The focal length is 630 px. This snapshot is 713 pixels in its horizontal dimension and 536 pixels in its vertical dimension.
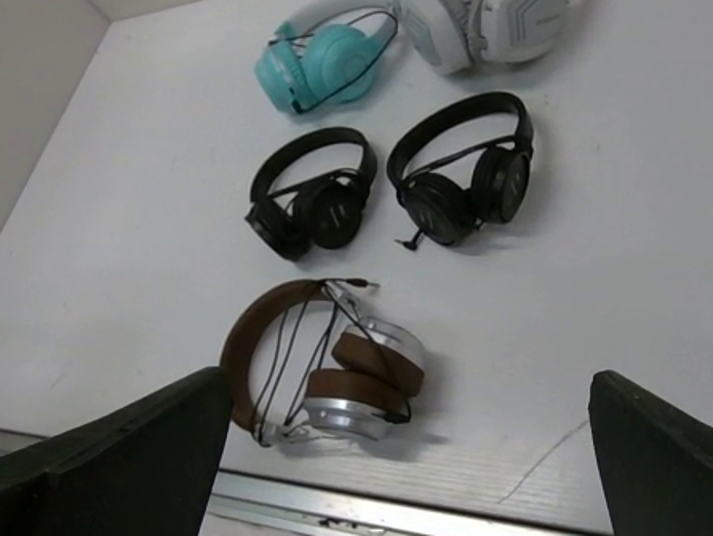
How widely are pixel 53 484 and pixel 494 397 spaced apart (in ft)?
1.491

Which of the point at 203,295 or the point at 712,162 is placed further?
the point at 203,295

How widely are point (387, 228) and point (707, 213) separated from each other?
30.0 centimetres

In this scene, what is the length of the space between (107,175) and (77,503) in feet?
2.995

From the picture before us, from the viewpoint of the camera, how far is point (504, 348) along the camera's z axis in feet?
1.712

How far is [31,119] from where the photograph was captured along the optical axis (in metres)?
1.039

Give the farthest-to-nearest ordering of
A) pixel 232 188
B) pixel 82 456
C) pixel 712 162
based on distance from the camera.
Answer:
1. pixel 232 188
2. pixel 712 162
3. pixel 82 456

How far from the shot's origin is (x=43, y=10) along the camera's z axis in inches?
41.90

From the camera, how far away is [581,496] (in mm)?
437

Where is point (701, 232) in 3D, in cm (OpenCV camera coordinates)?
(28.1, -3.0, 48.5)

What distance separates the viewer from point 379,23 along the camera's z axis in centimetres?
81.3

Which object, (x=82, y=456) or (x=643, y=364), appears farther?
(x=643, y=364)

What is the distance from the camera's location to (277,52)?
2.450ft

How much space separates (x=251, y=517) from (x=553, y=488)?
0.272 metres

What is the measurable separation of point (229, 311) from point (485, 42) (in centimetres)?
38.2

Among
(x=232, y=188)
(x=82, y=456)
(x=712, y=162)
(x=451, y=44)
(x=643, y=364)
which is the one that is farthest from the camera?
(x=232, y=188)

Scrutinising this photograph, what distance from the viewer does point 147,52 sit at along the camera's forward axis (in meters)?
1.053

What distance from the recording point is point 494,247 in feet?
1.882

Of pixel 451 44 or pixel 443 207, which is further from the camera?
pixel 451 44

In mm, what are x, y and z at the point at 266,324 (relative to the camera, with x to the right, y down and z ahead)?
(-89, 57, 645)

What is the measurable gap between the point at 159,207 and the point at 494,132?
447 millimetres

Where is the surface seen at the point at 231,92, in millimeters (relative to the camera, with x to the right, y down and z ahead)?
(-167, -238, 890)

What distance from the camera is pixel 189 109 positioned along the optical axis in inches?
36.18
